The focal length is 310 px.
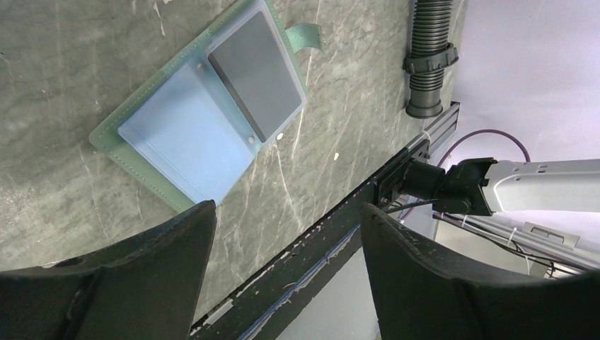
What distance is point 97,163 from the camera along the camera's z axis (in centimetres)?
17.8

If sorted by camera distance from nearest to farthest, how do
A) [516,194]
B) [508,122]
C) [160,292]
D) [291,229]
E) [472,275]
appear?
1. [472,275]
2. [160,292]
3. [291,229]
4. [516,194]
5. [508,122]

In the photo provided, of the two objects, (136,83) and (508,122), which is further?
(508,122)

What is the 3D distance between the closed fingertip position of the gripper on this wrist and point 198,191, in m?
0.097

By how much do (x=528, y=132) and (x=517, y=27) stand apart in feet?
0.703

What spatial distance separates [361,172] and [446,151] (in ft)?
1.313

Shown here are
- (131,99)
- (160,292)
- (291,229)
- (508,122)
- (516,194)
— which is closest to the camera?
(160,292)

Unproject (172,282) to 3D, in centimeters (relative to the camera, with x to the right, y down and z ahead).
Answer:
(-4.2, 3.6, 10.0)

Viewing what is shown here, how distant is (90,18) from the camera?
0.155 m

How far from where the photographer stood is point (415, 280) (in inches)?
3.12

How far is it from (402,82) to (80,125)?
41.1 cm

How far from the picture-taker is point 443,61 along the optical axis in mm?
402

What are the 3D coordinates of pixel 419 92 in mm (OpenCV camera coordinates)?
(175, -116, 444)

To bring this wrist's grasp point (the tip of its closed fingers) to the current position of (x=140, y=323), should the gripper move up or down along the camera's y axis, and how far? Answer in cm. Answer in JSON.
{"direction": "down", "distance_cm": 2.3}

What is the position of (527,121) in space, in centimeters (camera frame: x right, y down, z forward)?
(48.0, -10.6, 63.6)

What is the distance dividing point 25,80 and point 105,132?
0.132 ft

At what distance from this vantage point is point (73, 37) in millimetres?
152

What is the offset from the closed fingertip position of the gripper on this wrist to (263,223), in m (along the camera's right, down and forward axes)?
(-0.030, 0.034, 0.160)

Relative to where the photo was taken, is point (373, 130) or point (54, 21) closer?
point (54, 21)

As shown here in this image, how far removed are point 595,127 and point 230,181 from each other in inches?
27.37

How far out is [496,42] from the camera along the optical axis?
24.16 inches

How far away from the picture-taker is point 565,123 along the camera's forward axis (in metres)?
0.592

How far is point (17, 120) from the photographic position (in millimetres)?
146

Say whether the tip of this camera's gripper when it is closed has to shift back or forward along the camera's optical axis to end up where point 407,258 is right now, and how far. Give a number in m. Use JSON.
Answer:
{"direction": "back", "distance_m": 0.065}

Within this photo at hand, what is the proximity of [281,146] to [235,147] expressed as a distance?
2.62 inches

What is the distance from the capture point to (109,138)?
171mm

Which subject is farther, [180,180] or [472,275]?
[180,180]
